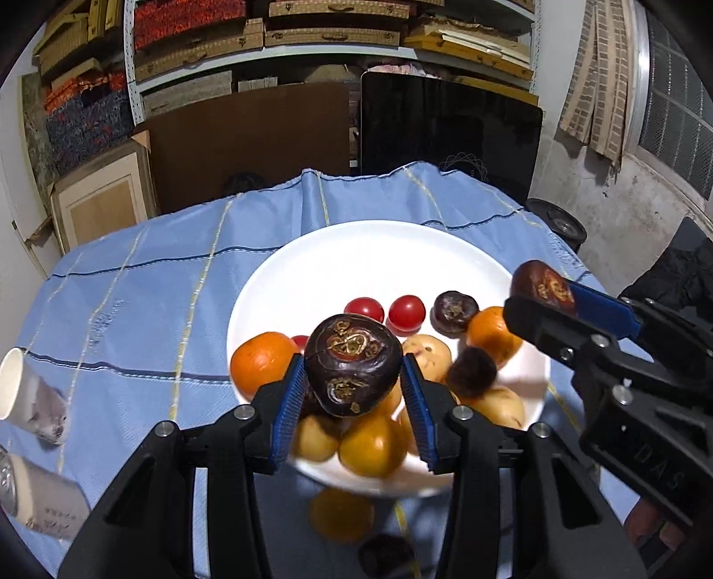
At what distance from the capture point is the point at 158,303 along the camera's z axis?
249 mm

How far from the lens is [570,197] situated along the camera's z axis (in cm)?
106.1

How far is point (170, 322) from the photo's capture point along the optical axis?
9.17 inches

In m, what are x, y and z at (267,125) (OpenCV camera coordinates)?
(-0.329, -0.654, 0.885)

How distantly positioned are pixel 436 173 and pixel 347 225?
0.252 m

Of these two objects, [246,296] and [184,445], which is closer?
[184,445]

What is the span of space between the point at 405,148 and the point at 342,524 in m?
1.175

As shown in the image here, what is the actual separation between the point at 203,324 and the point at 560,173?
1.682m

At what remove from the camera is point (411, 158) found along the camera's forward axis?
3.404 ft

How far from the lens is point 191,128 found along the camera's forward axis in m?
0.790

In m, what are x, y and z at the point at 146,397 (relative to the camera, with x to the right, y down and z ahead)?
(-0.178, 0.090, 0.174)

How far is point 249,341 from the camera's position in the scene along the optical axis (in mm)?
149

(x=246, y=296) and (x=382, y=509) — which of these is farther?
(x=246, y=296)

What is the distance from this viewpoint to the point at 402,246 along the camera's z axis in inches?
11.21

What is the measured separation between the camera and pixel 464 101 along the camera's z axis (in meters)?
0.881

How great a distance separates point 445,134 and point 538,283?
1152 millimetres

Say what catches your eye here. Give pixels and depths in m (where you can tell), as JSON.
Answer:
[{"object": "paper cup", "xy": [27, 397]}, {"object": "small dark fruit", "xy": [455, 312], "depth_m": 0.215}, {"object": "white bowl", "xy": [339, 254], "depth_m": 0.274}, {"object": "blurred orange fruit", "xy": [341, 515], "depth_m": 0.109}, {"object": "blue cloth", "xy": [147, 312], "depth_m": 0.240}, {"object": "dark brown fruit", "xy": [352, 370], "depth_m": 0.105}]

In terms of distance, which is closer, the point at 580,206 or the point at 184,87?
the point at 184,87
